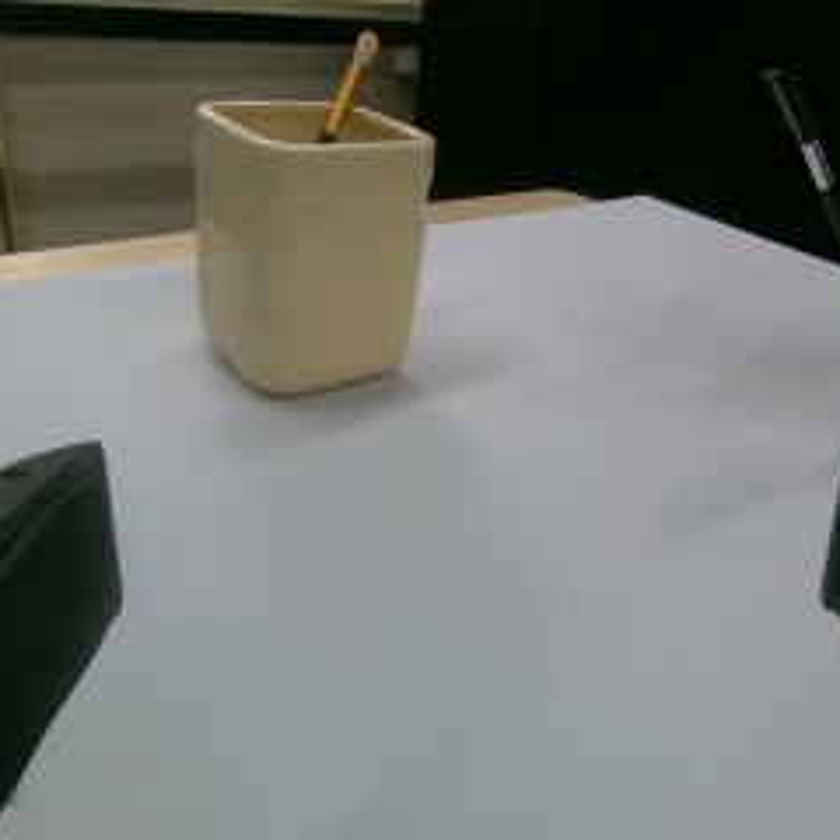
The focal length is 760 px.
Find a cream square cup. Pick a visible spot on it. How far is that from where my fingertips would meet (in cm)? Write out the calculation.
Where the fingertips would meet: at (466, 463), depth ≈ 11.2 cm
Cream square cup: at (309, 208), depth ≈ 28.1 cm
Ahead = object depth - fingertip depth = 28.1 - 11.2 = 16.9 cm
Right of the fingertips ≈ -4.2 cm
Down from the fingertips ≈ -8.5 cm
Distance = sqrt(ahead^2 + right^2 + down^2) = sqrt(16.9^2 + (-4.2)^2 + (-8.5)^2) = 19.4 cm
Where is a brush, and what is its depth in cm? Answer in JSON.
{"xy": [365, 43], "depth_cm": 34.2}
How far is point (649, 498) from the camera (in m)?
0.296
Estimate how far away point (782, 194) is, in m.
1.149
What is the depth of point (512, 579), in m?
0.249
